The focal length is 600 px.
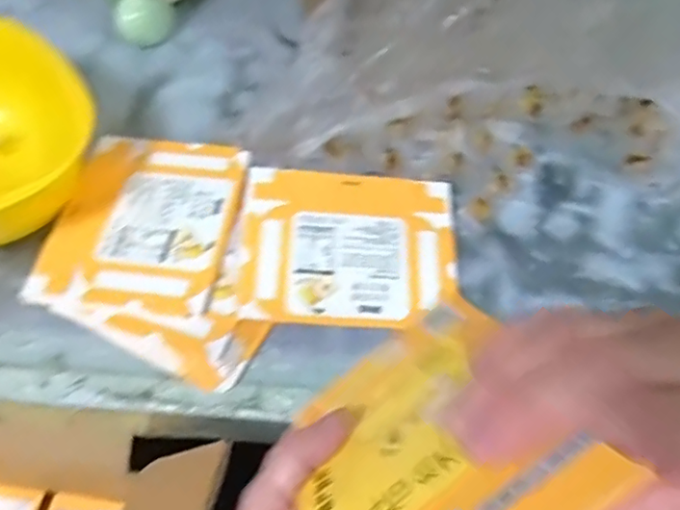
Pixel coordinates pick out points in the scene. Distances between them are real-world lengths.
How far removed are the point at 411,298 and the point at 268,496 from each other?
252mm

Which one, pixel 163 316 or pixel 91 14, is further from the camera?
pixel 91 14

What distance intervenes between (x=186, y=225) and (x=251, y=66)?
23.7cm

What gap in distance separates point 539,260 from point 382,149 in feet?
0.534

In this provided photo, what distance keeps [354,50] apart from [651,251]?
0.972ft

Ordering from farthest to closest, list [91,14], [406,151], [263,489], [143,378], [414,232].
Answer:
[91,14] > [406,151] > [414,232] > [143,378] > [263,489]

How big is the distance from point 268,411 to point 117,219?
201 millimetres

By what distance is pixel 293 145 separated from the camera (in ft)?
1.667

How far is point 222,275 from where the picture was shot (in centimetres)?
45.9

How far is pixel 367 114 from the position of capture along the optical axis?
0.503 m

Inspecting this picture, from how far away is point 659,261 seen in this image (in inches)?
19.24

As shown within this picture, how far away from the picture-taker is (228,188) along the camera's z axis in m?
0.498

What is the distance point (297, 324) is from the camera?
450mm

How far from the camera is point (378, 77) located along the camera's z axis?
50.0 centimetres

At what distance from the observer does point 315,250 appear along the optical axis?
1.556 ft

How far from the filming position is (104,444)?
0.507m

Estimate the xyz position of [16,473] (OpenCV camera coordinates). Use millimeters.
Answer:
(-308, 209, 571)

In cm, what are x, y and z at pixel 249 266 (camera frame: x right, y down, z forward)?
(-7.0, 0.9, 46.3)

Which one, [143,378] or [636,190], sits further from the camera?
[636,190]

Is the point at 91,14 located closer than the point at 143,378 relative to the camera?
No

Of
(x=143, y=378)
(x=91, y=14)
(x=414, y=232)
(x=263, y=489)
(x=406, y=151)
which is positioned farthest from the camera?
(x=91, y=14)

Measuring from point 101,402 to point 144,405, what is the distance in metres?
0.031

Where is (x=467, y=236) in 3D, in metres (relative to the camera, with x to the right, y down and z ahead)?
(0.107, -0.016, 0.500)
